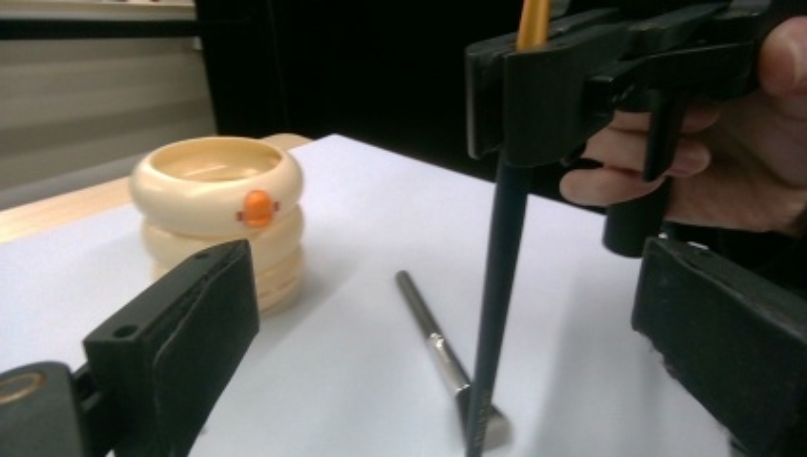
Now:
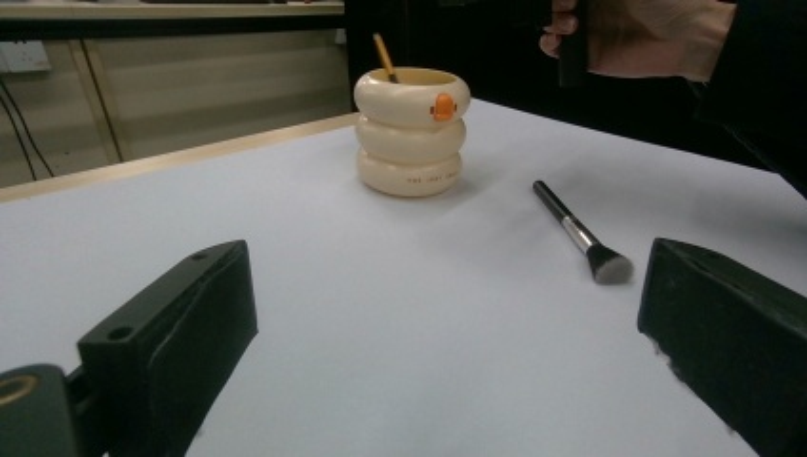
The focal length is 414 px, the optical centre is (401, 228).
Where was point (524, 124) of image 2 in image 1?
[393, 173]
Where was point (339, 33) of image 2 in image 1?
[195, 39]
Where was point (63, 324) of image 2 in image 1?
out of view
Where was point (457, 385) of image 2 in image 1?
out of view
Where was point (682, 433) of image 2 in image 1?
out of view
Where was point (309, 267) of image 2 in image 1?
out of view
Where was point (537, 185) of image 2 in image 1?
[401, 279]
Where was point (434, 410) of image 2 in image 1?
out of view
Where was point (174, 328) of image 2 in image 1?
on the gripper
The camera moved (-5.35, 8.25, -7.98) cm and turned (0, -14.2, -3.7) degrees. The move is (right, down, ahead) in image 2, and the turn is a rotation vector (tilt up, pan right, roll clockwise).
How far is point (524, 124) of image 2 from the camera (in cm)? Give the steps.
In image 1: (393, 173)
Lens distortion: small
Corrected for the turn = (393, 173) rotated by (0, 14.2, 3.7) degrees = (501, 174)
Disparity in y = 174 − 124 = 50 px
Pixels from centre = 174 − 228 = -54 px
Depth = (focal length × move down − pixels from centre × move ahead) ÷ disparity = (414 × 8.25 − (-54) × (-7.98)) ÷ 50 = (3415.5 − 430.92) ÷ 50 = 2984.58 ÷ 50 = 59.7 cm
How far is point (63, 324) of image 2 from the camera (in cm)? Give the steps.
In image 1: out of view, so can't triangulate
Estimated depth ≈ 22.3 cm
